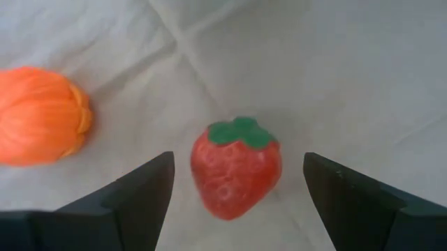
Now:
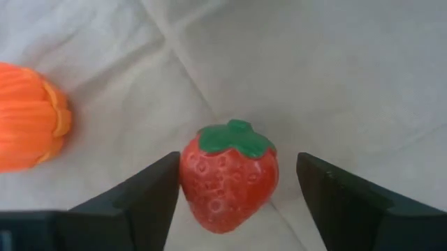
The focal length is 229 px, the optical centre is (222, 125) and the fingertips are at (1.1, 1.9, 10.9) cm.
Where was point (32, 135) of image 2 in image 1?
[58, 131]
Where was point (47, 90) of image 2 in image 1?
[72, 91]
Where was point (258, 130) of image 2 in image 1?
[263, 125]
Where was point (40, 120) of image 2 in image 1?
[66, 117]
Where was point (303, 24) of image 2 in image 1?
[306, 28]
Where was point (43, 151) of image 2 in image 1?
[68, 146]
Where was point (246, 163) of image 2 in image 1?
[251, 153]
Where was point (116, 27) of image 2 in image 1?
[134, 34]
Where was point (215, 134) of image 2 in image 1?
[223, 129]
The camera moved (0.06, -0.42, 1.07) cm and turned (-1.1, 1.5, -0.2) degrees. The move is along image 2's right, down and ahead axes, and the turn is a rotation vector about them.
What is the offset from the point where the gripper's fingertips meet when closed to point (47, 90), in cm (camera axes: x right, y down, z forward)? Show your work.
Same point in image 1: (72, 91)
Lens distortion: small
Without the rotation = (72, 91) rotated by (1.1, -1.5, 0.2) degrees = (63, 85)
Shift in x = 63 − 47 = 16 px
Pixels from centre = 63 − 222 = -159 px
Depth = (focal length × move right − pixels from centre × move ahead) ÷ shift = (229 × 0.06 − (-159) × 1.07) ÷ 16 = (13.74 − (-170.13)) ÷ 16 = 183.87 ÷ 16 = 11.5 cm
Right of the camera ≈ -9.0 cm
Down from the camera ≈ -1.8 cm
Offset = (right, down, depth) − fingertips = (-9.0, -1.8, 11.5) − (1.1, 1.9, 10.9) = (-10.1, -3.7, 0.6) cm
Would closing now pinch that exact spot? no
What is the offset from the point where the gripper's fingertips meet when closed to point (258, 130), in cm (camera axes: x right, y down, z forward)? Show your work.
Same point in image 1: (263, 125)
Lens distortion: small
Without the rotation = (263, 125) rotated by (1.1, -1.5, 0.2) degrees = (257, 121)
Shift in y = 121 − 130 = -9 px, too small to triangulate
Estimated depth ≈ 12.3 cm
Right of the camera = (x − centre x) × depth ÷ focal length = (258 − 222) × 12.3 ÷ 229 = 1.9 cm
Down from the camera = (y − centre y) × depth ÷ focal length = (130 − 125) × 12.3 ÷ 229 = 0.3 cm
Offset = (right, down, depth) − fingertips = (1.9, 0.3, 12.3) − (1.1, 1.9, 10.9) = (0.8, -1.6, 1.4) cm
Would closing now pinch that exact spot? no
